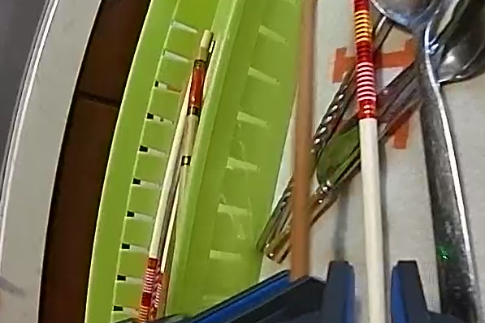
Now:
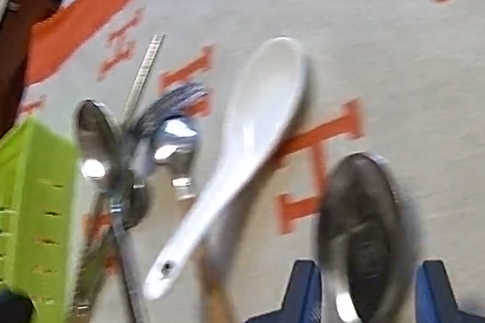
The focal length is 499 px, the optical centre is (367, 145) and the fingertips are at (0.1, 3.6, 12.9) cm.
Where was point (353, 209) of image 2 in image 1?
out of view
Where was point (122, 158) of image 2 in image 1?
out of view
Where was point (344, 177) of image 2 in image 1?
out of view
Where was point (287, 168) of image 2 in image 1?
out of view
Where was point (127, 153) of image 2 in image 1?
out of view
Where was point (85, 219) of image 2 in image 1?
[341, 55]
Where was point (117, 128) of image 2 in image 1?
out of view
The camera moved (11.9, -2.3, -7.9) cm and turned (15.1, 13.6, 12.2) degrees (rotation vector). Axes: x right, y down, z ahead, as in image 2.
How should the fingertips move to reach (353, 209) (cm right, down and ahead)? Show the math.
Same point in image 1: out of view, so can't triangulate
Depth by eye ≈ 16.7 cm
Right of the camera = (x − centre x) × depth / focal length = (353 − 367) × 16.7 / 499 = -0.5 cm
Down from the camera = (y − centre y) × depth / focal length = (209 − 145) × 16.7 / 499 = 2.1 cm
Offset = (right, down, depth) − fingertips = (-0.5, 2.1, 16.7) − (0.1, 3.6, 12.9) = (-0.6, -1.5, 3.8) cm
Between the fingers? no
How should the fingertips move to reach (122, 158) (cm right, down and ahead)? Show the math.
Same point in image 1: out of view, so can't triangulate
Depth by eye ≈ 26.3 cm
Right of the camera ≈ -14.1 cm
Down from the camera ≈ 0.7 cm
Offset = (right, down, depth) − fingertips = (-14.1, 0.7, 26.3) − (0.1, 3.6, 12.9) = (-14.2, -2.9, 13.4) cm
Between the fingers? no
